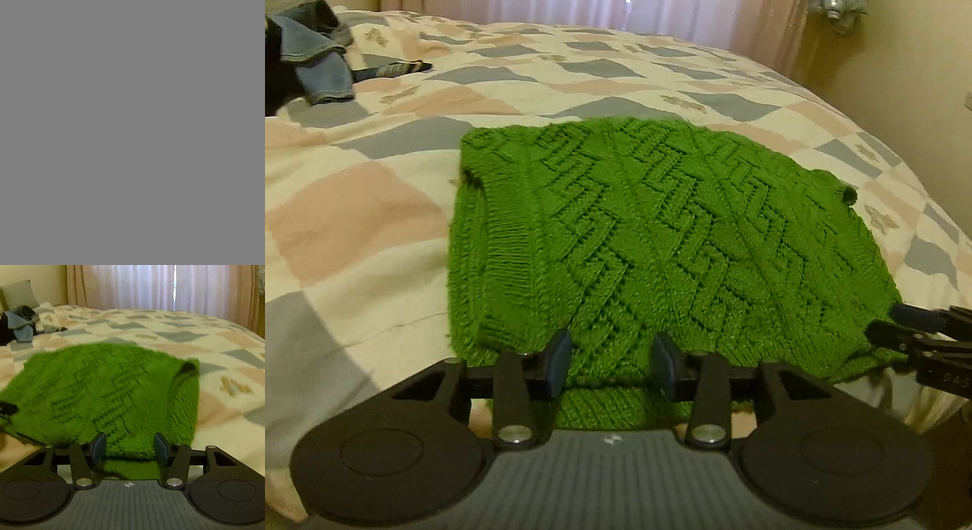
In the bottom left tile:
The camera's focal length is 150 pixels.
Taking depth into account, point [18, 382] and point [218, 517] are 36cm apart.
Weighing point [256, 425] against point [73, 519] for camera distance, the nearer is point [73, 519].
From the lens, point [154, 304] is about 160cm away.
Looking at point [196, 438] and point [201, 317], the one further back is point [201, 317].
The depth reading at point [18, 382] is 26cm.
